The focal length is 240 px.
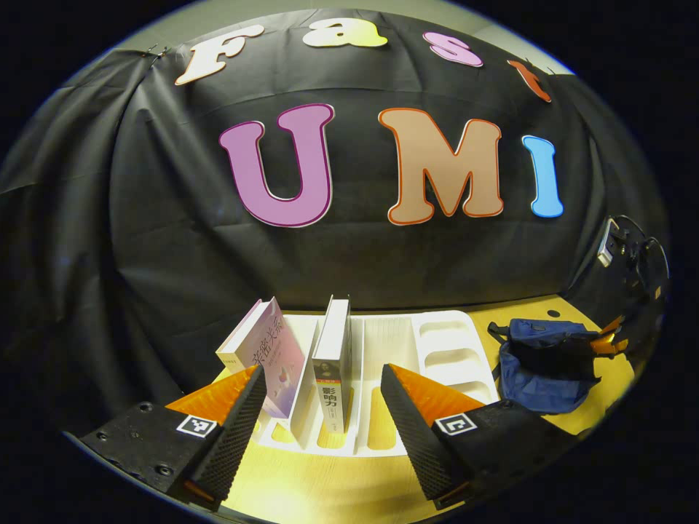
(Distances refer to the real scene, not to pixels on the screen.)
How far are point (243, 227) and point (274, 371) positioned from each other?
398 millimetres

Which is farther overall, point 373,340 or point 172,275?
point 172,275

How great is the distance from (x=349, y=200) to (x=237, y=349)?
0.392 meters

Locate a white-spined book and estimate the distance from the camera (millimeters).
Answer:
(334, 364), 213 millimeters

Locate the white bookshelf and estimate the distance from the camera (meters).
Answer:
(440, 342), 0.305 meters

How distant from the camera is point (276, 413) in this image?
27.3 centimetres

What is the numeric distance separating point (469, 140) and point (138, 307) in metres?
0.984

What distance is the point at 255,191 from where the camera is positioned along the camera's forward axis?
1.551ft

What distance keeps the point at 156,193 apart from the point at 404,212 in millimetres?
624

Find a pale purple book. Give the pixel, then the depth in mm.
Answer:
[271,353], 293 mm

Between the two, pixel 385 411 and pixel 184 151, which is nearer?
pixel 385 411

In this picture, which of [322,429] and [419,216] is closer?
[322,429]

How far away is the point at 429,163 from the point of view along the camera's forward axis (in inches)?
17.10

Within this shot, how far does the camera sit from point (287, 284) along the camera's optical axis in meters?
0.611

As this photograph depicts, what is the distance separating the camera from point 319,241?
0.538 m

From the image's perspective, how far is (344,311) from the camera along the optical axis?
306mm

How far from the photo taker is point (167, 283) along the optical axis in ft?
1.624

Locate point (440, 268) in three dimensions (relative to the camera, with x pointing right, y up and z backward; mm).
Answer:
(239, -17, -574)

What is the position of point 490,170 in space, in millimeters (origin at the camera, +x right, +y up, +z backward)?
(351, 250, -452)

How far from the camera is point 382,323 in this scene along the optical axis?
36.9 cm

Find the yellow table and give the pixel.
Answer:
(323,495)
